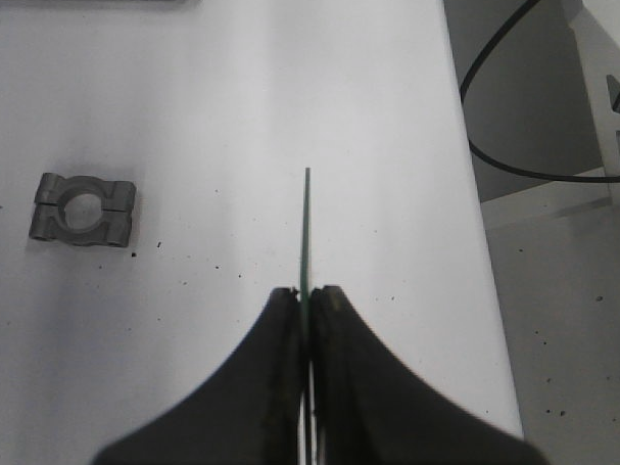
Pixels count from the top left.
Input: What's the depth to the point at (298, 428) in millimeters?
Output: approximately 97 millimetres
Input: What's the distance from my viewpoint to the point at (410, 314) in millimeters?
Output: approximately 296 millimetres
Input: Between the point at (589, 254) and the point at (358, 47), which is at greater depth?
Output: the point at (589, 254)
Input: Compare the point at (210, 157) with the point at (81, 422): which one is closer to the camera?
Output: the point at (81, 422)
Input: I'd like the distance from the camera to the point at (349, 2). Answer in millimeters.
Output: approximately 360 millimetres
